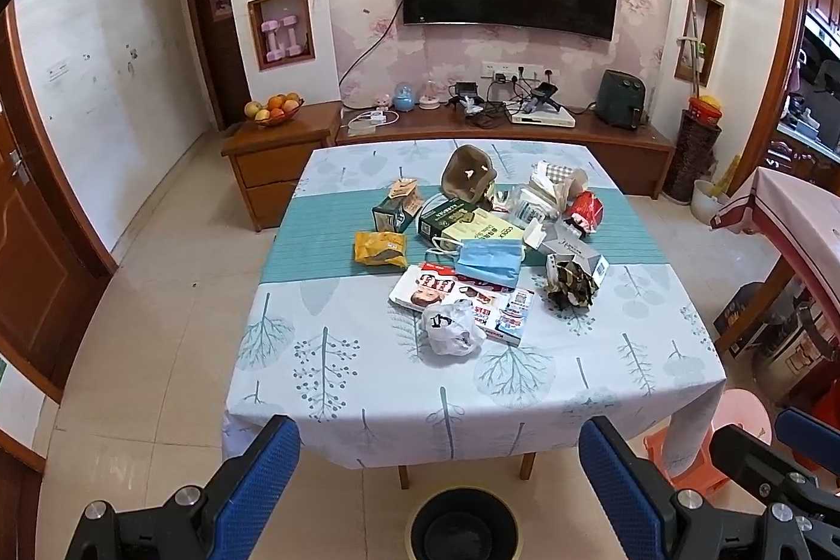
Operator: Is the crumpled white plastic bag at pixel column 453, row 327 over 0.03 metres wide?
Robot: yes
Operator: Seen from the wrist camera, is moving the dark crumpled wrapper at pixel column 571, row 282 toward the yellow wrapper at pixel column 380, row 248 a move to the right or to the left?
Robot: left
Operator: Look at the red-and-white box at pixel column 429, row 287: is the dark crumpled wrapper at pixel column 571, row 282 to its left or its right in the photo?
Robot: right
